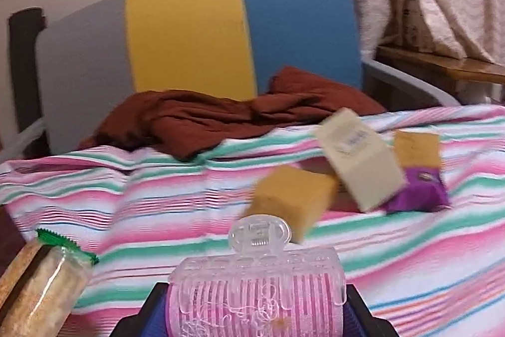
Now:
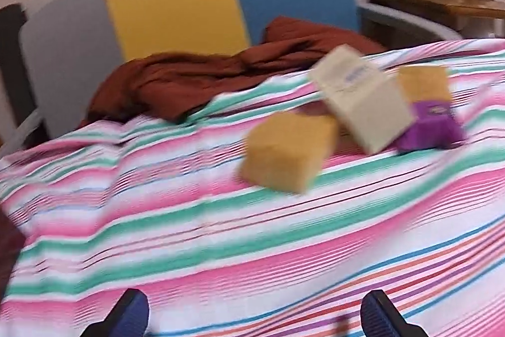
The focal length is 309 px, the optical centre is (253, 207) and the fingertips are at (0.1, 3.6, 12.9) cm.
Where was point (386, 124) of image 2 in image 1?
[379, 186]
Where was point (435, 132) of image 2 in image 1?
[422, 196]
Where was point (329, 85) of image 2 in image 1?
[330, 145]
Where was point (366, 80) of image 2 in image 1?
[364, 145]
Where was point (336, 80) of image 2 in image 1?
[337, 142]
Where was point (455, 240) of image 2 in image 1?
[429, 294]
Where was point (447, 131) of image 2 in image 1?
[434, 195]
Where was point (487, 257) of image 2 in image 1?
[457, 310]
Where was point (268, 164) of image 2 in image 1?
[269, 212]
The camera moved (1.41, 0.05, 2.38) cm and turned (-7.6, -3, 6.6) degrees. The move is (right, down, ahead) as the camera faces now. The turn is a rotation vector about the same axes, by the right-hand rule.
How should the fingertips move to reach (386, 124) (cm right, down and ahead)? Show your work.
In image 1: (379, 186)
Lens distortion: too large to triangulate
Estimated depth: about 21.6 cm
Right of the camera: about 10.2 cm
Down from the camera: about -6.4 cm
From the fingertips = (right, down, depth) - fingertips = (10.2, -6.4, 21.6) - (0.1, 3.6, 12.9) = (10.1, -10.0, 8.7) cm
Is that point where the fingertips would close? no
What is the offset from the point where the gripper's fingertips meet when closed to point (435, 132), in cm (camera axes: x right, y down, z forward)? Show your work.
In image 1: (422, 196)
Lens distortion: too large to triangulate
Estimated depth: about 21.3 cm
Right of the camera: about 14.7 cm
Down from the camera: about -6.1 cm
From the fingertips = (right, down, depth) - fingertips = (14.7, -6.1, 21.3) - (0.1, 3.6, 12.9) = (14.6, -9.7, 8.4) cm
Is that point where the fingertips would close? no
